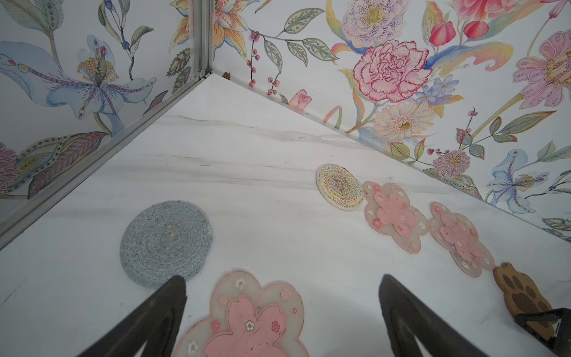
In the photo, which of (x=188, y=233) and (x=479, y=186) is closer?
(x=188, y=233)

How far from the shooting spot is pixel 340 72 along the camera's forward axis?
0.488 meters

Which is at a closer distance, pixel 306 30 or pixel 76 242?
pixel 76 242

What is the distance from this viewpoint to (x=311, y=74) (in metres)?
0.507

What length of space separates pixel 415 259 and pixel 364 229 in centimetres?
10.7

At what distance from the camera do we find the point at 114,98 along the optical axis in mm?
357

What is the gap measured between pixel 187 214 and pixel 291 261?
16.6 cm

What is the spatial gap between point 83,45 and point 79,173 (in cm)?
18.4

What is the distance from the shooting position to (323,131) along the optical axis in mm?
517

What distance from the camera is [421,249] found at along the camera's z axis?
38.9 cm

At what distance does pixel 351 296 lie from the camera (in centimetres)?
29.7

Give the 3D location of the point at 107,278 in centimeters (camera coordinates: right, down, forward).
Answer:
(-19.8, 11.1, 22.6)

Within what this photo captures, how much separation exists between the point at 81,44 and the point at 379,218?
1.800 ft

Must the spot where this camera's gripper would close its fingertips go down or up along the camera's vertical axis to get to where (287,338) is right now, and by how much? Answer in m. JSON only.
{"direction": "down", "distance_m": 0.137}

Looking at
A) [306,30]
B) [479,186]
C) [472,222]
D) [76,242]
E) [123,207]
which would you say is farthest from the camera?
[479,186]

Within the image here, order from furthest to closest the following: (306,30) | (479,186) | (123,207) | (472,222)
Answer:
(479,186) → (472,222) → (306,30) → (123,207)

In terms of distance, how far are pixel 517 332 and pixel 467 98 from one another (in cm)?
43.0

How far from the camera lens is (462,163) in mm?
556

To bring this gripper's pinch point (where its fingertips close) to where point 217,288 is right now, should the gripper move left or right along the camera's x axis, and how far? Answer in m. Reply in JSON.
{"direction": "left", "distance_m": 0.081}

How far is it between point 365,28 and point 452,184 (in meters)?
0.491

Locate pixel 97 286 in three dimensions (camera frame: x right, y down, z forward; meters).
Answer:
(-0.203, 0.116, 0.220)

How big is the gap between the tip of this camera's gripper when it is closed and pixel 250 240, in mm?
215

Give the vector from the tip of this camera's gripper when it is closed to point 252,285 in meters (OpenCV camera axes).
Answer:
(-0.039, 0.087, 0.172)

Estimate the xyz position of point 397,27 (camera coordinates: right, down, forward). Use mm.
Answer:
(234, -278, 408)

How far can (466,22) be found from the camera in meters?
0.377

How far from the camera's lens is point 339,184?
41.7 cm

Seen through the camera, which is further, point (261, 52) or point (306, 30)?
point (261, 52)
